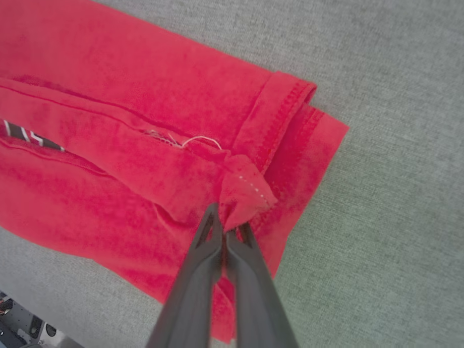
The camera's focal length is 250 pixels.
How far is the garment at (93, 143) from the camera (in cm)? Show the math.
Real size ≈ 14.1 cm
Edges: (54, 248), (139, 20)
Apparent size = √((139 - 54)² + (248 - 20)²) = 243 px
Depth = focal length × real size / apparent size = 250 × 14.1 / 243 = 14.5 cm
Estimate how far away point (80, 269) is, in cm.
16.0
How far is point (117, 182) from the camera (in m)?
0.13
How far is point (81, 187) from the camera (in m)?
0.14
